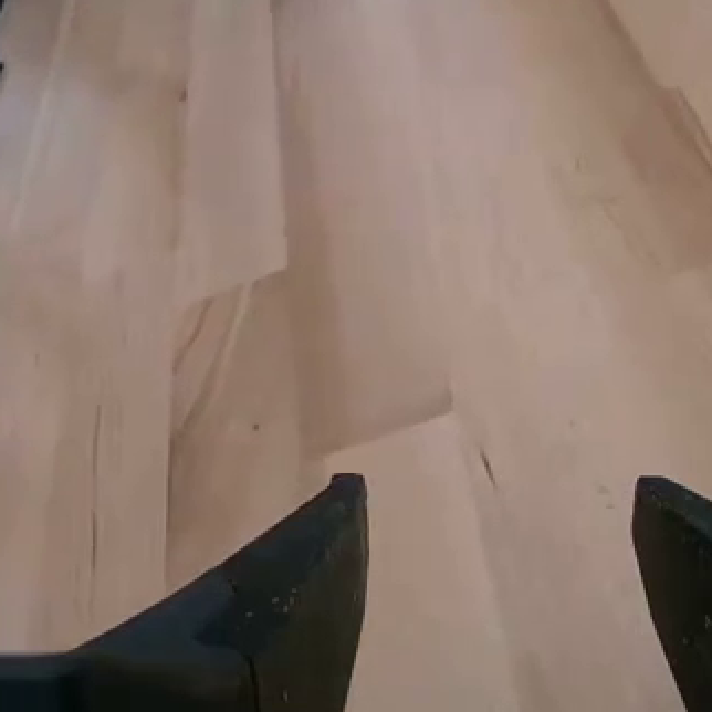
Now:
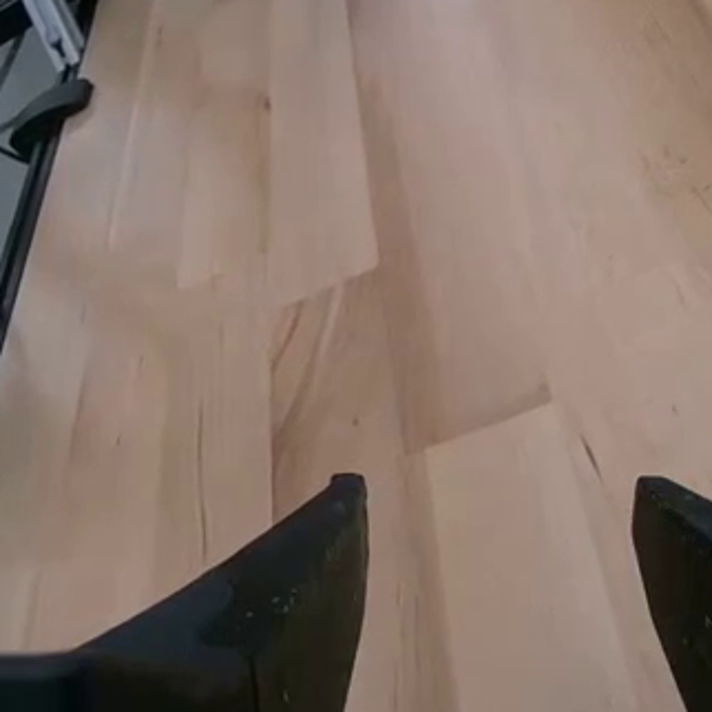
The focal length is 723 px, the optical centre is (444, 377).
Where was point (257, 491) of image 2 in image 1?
[152, 498]
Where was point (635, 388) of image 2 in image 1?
[535, 398]
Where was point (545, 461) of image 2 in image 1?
[443, 470]
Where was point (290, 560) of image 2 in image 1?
on the gripper
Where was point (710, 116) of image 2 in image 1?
[620, 129]
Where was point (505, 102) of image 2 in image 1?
[423, 106]
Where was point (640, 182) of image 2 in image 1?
[549, 192]
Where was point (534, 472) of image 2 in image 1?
[432, 481]
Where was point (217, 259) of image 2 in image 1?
[124, 254]
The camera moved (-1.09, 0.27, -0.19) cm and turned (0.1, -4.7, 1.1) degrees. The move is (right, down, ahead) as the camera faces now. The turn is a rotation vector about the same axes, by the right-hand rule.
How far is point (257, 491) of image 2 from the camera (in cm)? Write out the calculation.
Match in image 1: (152, 498)
Lens distortion: small
Corrected for the turn = (152, 498) rotated by (-0.1, 4.7, -1.1) degrees = (221, 501)
Disparity in x = 221 − 257 = -36 px
Pixels from centre = 221 − 444 = -223 px
Depth = (focal length × move right − pixels from centre × move ahead) / disparity = (723 × (-1.09) − (-223) × (-0.19)) / (-36) = (-788.07 − 42.37) / (-36) = -830.44 / (-36) = 23.1 cm
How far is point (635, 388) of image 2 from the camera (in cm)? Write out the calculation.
Match in image 1: (535, 398)
Lens distortion: small
Corrected for the turn = (535, 398) rotated by (-0.1, 4.7, -1.1) degrees = (596, 397)
Disparity in x = 596 − 635 = -39 px
Pixels from centre = 596 − 444 = 152 px
Depth = (focal length × move right − pixels from centre × move ahead) / disparity = (723 × (-1.09) − 152 × (-0.19)) / (-39) = (-788.07 − (-28.88)) / (-39) = -759.19 / (-39) = 19.5 cm
